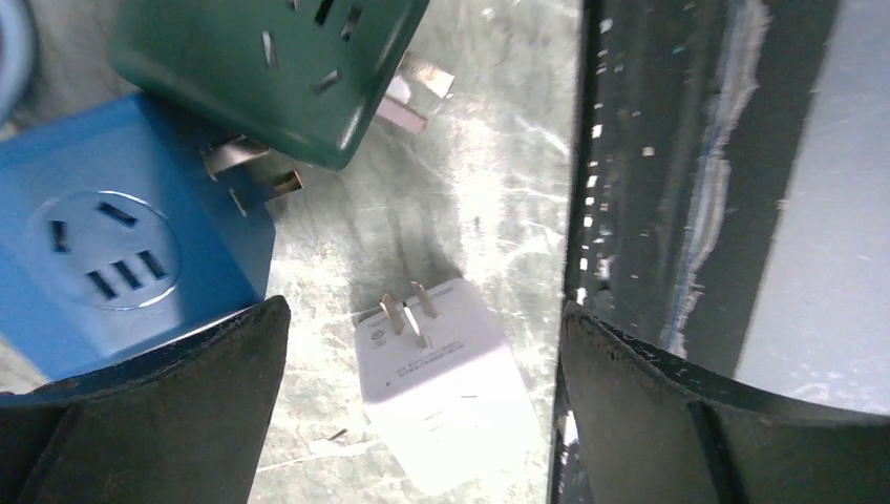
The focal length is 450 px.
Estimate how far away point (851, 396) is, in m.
0.344
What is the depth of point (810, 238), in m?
0.254
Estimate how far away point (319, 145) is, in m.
0.112
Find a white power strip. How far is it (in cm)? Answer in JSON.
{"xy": [449, 412], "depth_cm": 16.1}
